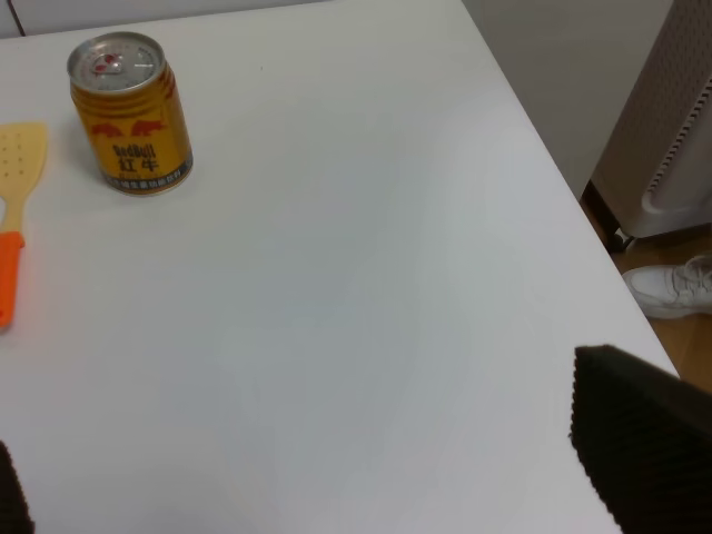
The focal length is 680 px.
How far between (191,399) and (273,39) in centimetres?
33.1

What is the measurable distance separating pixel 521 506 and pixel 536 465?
24 millimetres

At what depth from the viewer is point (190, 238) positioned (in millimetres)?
430

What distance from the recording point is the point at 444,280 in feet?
1.36

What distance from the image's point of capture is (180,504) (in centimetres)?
32.7

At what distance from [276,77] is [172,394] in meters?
0.28

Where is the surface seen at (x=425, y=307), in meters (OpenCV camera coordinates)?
(0.040, 0.024, 0.403)

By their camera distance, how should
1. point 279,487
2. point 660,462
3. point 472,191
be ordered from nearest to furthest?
point 660,462
point 279,487
point 472,191

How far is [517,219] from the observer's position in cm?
45.0

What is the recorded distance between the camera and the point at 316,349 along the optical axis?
0.38 metres

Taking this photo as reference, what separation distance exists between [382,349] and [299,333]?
48 millimetres

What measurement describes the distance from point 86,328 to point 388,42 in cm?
34.0

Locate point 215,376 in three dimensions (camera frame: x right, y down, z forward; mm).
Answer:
(-78, 59, 370)

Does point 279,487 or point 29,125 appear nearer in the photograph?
point 279,487

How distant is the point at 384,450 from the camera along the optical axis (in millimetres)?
347

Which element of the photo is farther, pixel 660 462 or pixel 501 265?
pixel 501 265

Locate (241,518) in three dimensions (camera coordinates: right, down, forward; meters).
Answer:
(-0.055, 0.119, 0.324)

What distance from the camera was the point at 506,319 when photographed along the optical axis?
1.313ft

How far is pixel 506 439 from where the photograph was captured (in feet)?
1.16

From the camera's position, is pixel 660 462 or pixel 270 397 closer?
pixel 660 462

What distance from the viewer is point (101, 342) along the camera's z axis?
380mm

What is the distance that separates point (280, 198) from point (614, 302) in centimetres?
22.1

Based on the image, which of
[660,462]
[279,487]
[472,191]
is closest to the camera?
[660,462]
